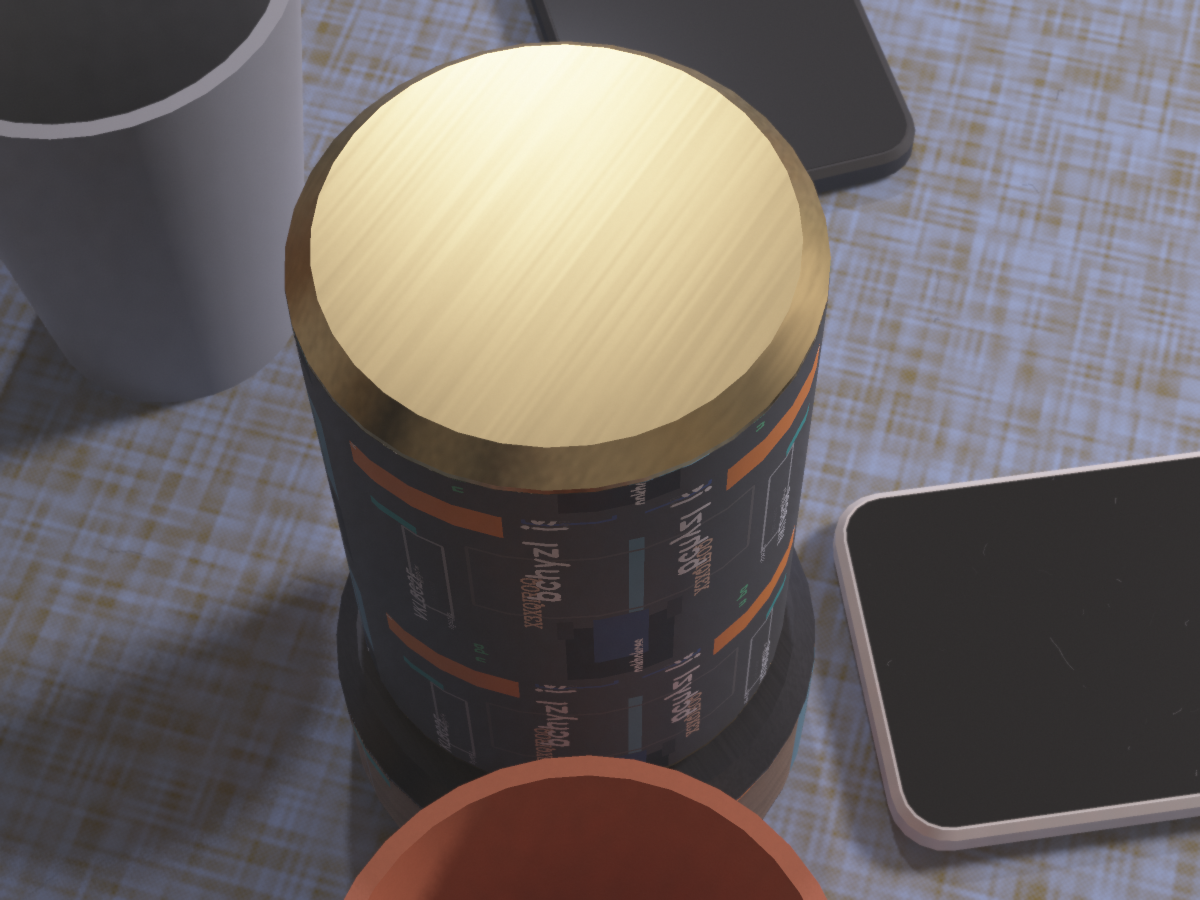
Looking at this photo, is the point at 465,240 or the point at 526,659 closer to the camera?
the point at 465,240

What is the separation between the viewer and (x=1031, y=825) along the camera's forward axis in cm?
40.0

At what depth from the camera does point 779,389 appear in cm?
28.9

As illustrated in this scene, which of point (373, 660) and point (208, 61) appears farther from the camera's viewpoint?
point (208, 61)

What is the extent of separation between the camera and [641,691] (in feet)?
1.117

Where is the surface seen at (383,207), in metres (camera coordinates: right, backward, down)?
(-0.029, -0.300, -0.033)

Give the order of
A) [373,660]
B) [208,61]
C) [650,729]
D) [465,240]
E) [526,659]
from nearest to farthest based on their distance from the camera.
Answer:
1. [465,240]
2. [526,659]
3. [650,729]
4. [373,660]
5. [208,61]

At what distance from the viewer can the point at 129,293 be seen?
41.2 cm

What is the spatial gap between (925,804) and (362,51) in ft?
0.707

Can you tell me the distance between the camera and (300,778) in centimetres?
41.4

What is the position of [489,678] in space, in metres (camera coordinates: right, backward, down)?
(-0.017, -0.337, 0.035)

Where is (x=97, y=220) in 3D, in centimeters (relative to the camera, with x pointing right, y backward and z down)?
(-8.7, -38.7, -4.0)

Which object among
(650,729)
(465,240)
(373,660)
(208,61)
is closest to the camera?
(465,240)

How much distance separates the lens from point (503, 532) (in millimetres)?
293

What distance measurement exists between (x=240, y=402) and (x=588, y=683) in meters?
0.148

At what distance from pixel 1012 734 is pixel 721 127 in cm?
15.2

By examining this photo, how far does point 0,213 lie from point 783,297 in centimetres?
16.5

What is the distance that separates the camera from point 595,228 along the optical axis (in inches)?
11.73

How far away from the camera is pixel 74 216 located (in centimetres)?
38.5

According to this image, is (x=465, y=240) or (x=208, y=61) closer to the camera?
(x=465, y=240)

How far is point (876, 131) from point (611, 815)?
206mm

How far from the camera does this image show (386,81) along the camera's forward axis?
497mm

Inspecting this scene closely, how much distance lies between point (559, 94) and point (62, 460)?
0.592 ft
